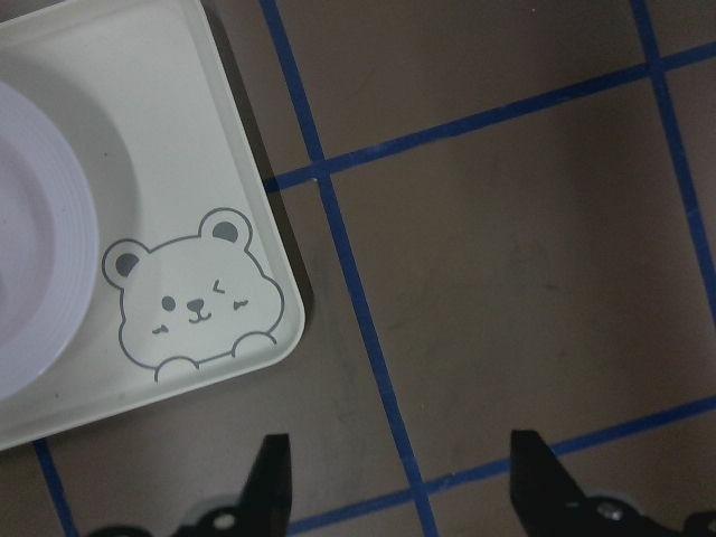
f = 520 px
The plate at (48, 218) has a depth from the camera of 34.8 cm.
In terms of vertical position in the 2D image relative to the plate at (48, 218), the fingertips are further down.
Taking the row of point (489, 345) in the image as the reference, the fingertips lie below it.
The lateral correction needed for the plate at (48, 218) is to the left.
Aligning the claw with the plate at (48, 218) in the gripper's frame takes 22.1 cm left and 7.0 cm up.
